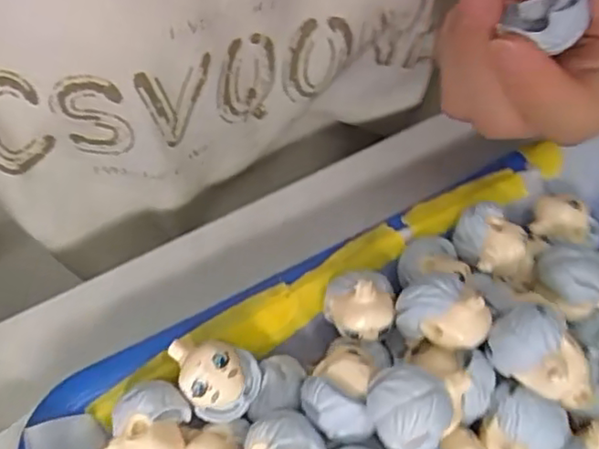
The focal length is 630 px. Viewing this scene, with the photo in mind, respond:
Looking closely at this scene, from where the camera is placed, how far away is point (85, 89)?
23.2cm

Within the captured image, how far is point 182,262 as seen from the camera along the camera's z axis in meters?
0.246

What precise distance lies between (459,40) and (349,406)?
0.119 meters

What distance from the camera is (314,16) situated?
254mm

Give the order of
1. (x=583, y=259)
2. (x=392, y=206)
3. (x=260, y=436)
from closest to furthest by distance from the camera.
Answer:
(x=260, y=436) → (x=583, y=259) → (x=392, y=206)

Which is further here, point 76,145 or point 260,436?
point 76,145

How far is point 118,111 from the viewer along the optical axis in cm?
24.2

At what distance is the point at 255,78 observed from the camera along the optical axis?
26.7 cm

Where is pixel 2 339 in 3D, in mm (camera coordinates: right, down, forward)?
(-111, 43, 229)

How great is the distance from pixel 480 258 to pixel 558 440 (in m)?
0.062

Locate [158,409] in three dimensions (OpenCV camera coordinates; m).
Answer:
(-0.041, 0.054, 0.182)

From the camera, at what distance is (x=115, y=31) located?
21.4 centimetres

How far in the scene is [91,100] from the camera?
9.31 inches

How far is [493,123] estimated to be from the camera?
20.7 cm

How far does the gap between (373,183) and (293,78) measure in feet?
0.190

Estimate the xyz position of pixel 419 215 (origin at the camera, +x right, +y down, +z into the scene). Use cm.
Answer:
(4.5, -0.3, 23.8)

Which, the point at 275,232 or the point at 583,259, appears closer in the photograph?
the point at 583,259

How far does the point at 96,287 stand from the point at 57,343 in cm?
2.7

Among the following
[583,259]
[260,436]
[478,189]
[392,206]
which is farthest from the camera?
[392,206]

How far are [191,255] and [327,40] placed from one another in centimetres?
10.6

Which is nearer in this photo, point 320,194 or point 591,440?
point 591,440

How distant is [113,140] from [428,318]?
0.146m

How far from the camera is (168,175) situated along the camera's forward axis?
0.278 meters
